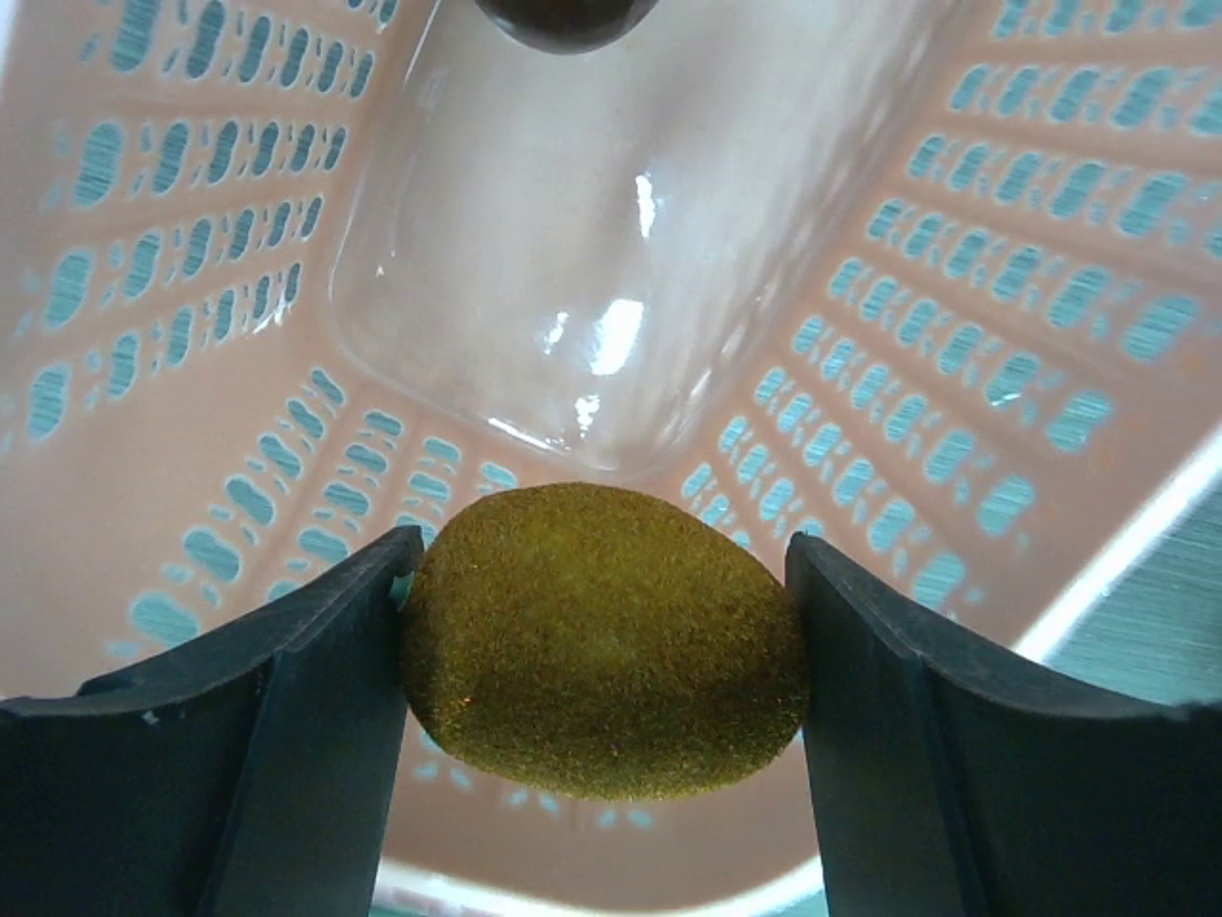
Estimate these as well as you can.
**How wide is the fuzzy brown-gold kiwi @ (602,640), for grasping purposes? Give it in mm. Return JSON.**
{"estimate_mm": 63}

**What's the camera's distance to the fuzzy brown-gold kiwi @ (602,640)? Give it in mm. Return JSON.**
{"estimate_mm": 108}

